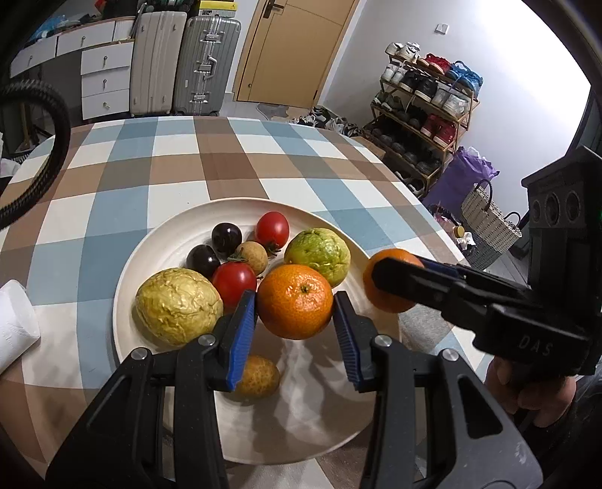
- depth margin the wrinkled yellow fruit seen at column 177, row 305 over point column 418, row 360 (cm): 4.7
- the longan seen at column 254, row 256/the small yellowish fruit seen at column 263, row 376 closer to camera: small yellowish fruit
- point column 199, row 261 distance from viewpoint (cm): 16.9
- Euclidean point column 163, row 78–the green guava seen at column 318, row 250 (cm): 177.4
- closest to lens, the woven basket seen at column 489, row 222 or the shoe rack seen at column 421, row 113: woven basket
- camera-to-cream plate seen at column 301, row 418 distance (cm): 12.7
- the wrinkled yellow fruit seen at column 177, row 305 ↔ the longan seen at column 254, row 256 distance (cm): 8.1
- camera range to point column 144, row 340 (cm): 12.5
